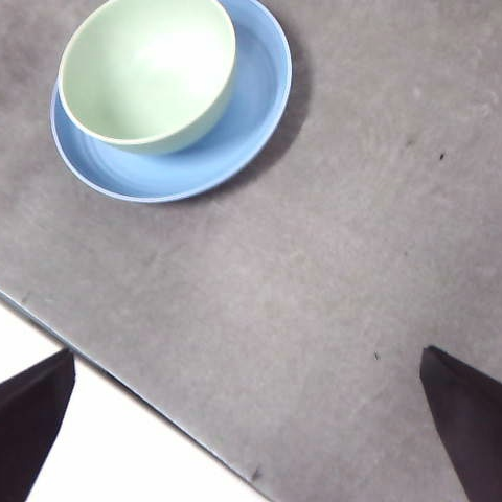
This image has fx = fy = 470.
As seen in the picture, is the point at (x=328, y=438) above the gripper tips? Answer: Nope
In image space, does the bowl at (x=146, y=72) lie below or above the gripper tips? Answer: Above
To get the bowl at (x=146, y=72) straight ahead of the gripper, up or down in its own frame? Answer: Up
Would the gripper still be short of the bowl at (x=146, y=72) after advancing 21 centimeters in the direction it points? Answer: Yep
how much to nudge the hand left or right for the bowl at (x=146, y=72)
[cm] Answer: 8.6 centimeters left
